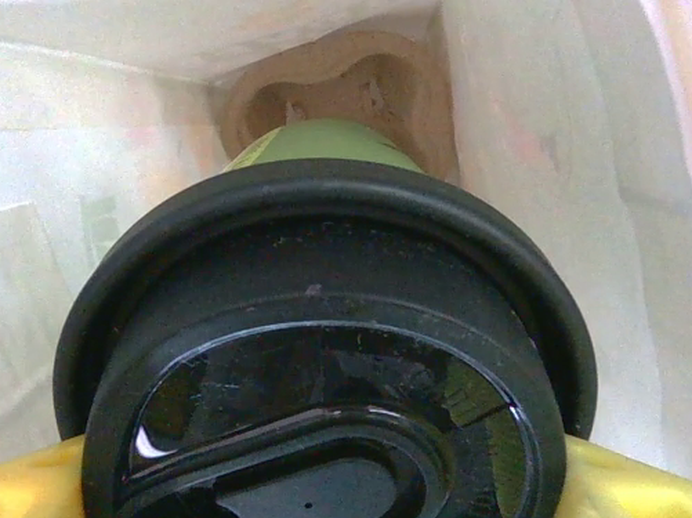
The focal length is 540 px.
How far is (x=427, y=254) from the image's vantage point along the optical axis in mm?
75

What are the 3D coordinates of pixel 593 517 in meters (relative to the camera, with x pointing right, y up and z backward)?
(0.033, -0.034, -0.072)

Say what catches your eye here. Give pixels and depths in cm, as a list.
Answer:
- takeout coffee (322, 395): 7.3 cm

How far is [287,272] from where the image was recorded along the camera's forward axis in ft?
0.22

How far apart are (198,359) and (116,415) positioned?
0.01 metres

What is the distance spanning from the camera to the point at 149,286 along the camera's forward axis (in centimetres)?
7.8

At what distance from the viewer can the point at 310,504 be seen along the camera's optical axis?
0.262 feet

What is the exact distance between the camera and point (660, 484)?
74mm

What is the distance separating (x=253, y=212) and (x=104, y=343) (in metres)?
0.03

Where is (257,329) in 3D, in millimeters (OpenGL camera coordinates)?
(-11, -9, -65)

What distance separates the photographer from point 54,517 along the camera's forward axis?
0.07 meters

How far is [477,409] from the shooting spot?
0.07 meters

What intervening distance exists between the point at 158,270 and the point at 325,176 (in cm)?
2.8

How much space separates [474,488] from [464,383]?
1.9cm

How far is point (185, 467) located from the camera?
7.3cm
